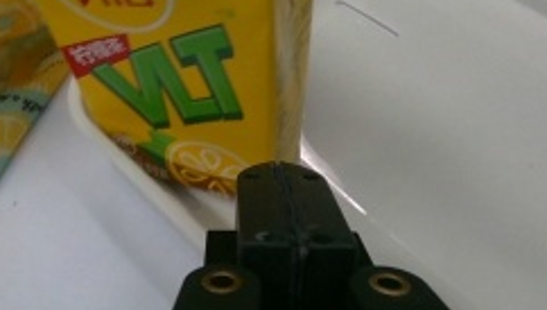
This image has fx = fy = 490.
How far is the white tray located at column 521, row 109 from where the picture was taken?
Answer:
21.2 cm
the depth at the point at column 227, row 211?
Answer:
18.1 cm
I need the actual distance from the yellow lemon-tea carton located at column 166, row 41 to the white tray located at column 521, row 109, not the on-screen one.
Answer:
15.7 cm
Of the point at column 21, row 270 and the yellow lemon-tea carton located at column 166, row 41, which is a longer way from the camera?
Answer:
the point at column 21, row 270
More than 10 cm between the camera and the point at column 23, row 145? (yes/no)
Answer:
yes
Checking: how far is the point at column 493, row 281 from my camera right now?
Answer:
17.5 cm
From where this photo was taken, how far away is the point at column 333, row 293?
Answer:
7.6 cm
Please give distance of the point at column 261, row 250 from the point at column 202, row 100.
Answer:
7.0 cm
